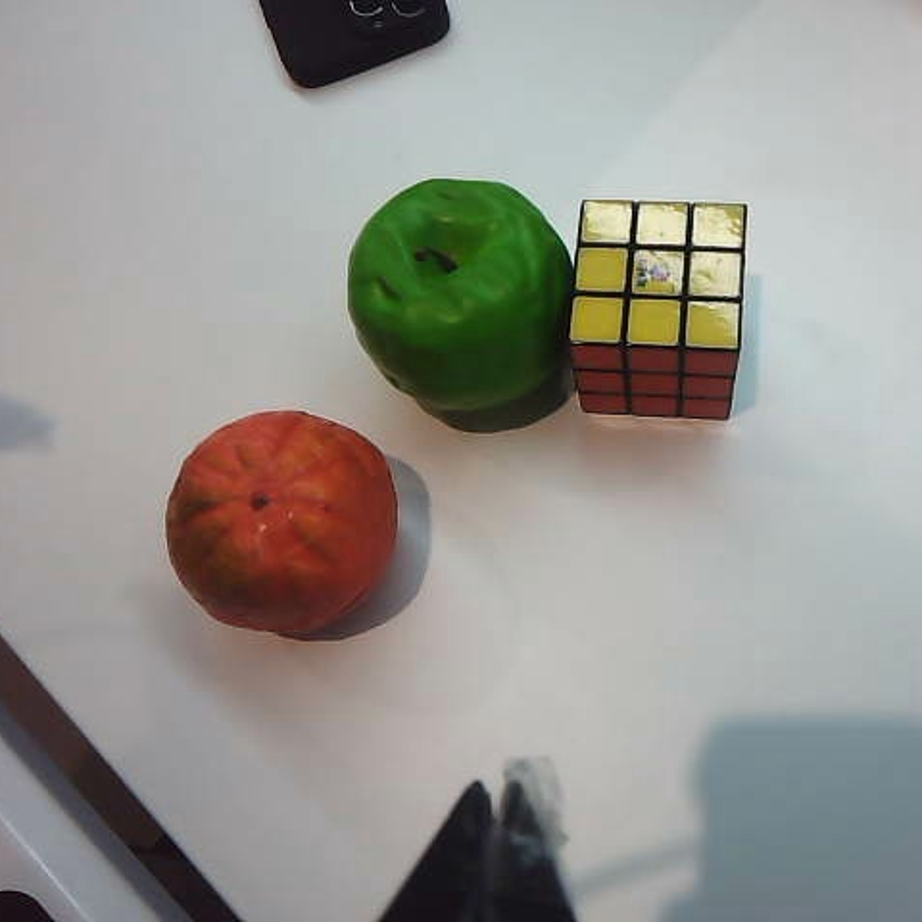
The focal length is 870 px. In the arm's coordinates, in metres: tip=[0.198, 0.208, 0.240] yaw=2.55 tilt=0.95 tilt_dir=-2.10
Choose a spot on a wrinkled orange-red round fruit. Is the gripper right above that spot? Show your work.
Wrinkled orange-red round fruit: at (283, 500)
Going straight down, the gripper lands at: (609, 818)
Error right in the picture ≈ -0.096 m
Error up in the picture ≈ 0.085 m
Picture right, in the arm's axes = (cos(yaw), sin(yaw)) = (cos(2.55), sin(2.55)) = (-0.830, 0.558)
Picture up, in the arm's axes = (-sin(yaw), cos(yaw)) = (-0.558, -0.830)
Move = error right · picture right + error up · picture up = -0.096 · (-0.830, 0.558) + 0.085 · (-0.558, -0.830) = (0.032, -0.124) m
New position = tip + move = (0.198, 0.208) + (0.032, -0.124) = (0.230, 0.084) m
Distance to move = √(0.032² + (-0.124)²) = 0.128 m
Lined up (within 0.02 m)? 0.128 ≥ 0.02, so no
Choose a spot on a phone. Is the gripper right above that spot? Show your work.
Phone: at (329, 39)
Going straight down, the gripper lands at: (609, 818)
Error right in the picture ≈ -0.131 m
Error up in the picture ≈ 0.326 m
Picture right, in the arm's axes = (cos(yaw), sin(yaw)) = (cos(2.55), sin(2.55)) = (-0.830, 0.558)
Picture up, in the arm's axes = (-sin(yaw), cos(yaw)) = (-0.558, -0.830)
Move = error right · picture right + error up · picture up = -0.131 · (-0.830, 0.558) + 0.326 · (-0.558, -0.830) = (-0.073, -0.344) m
New position = tip + move = (0.198, 0.208) + (-0.073, -0.344) = (0.125, -0.136) m
Distance to move = √((-0.073)² + (-0.344)²) = 0.352 m
Lined up (within 0.02 m)? 0.352 ≥ 0.02, so no
